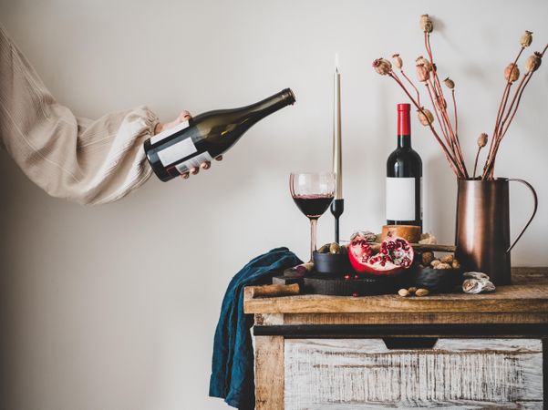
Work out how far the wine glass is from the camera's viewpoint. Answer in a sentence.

The z-distance from the camera to the wine glass is 1.76 metres.

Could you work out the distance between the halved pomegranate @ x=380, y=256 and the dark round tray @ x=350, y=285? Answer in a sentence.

The distance separating the halved pomegranate @ x=380, y=256 and the dark round tray @ x=350, y=285 is roughly 0.08 metres.

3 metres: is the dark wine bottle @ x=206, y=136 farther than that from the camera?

No

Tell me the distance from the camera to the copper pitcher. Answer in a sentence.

The estimated depth of the copper pitcher from the camera is 1.75 metres.

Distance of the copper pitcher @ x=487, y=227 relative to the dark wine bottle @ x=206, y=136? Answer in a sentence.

The estimated distance from the copper pitcher @ x=487, y=227 to the dark wine bottle @ x=206, y=136 is 0.59 metres.

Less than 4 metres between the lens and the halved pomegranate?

Yes

